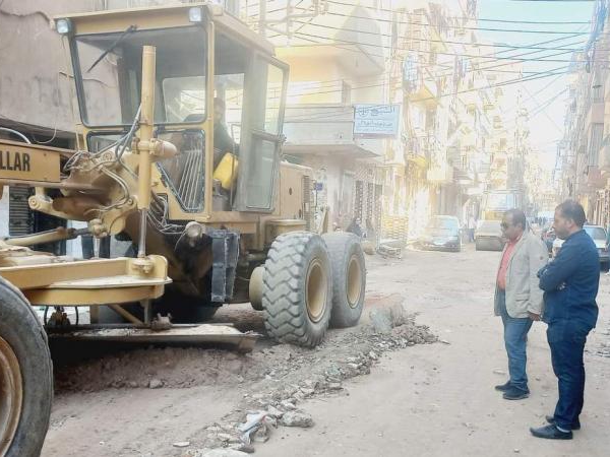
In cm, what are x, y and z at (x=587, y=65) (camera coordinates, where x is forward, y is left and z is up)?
(2284, -1016, 587)

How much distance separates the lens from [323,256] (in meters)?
6.58

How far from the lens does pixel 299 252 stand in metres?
5.91

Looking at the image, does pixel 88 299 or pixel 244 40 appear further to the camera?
pixel 244 40

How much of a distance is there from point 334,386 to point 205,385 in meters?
1.05

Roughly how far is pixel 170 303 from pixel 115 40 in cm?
287

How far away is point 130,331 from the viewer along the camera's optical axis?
5056mm

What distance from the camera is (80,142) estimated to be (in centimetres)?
591

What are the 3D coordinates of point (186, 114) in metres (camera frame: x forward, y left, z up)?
(5.82, 1.08, 1.05)

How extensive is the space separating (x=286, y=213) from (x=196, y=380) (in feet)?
9.65

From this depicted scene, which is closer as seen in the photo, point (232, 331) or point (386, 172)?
point (232, 331)

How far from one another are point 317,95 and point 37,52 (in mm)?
13924

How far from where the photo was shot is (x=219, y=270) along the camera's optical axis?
536 centimetres

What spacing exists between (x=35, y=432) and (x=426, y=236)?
1055 inches

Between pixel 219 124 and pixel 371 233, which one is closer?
pixel 219 124

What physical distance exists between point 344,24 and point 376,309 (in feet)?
47.9

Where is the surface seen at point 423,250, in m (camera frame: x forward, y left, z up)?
(28.79, -5.37, -0.99)

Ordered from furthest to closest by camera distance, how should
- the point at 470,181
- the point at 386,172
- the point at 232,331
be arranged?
the point at 470,181 → the point at 386,172 → the point at 232,331

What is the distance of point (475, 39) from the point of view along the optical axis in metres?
55.6

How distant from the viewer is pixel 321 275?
659 centimetres

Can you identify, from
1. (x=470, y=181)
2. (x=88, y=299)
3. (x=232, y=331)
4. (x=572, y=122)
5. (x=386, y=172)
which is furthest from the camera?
(x=572, y=122)

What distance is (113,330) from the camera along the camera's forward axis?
5.10 m

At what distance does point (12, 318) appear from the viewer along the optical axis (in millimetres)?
2899
